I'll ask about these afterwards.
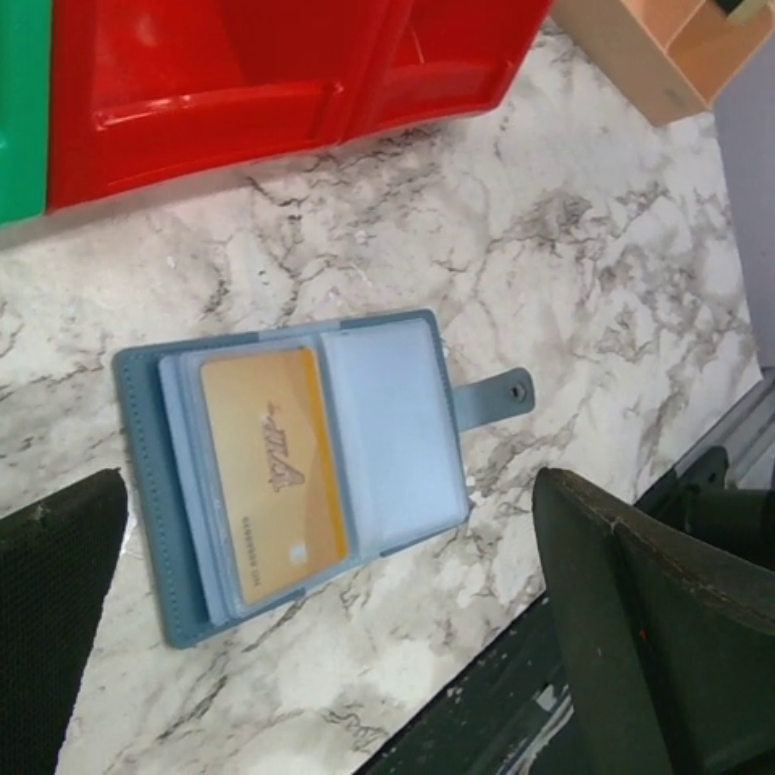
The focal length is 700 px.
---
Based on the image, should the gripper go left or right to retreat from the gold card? Right
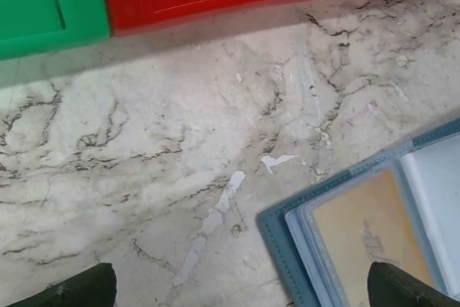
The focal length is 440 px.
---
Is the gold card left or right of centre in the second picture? Right
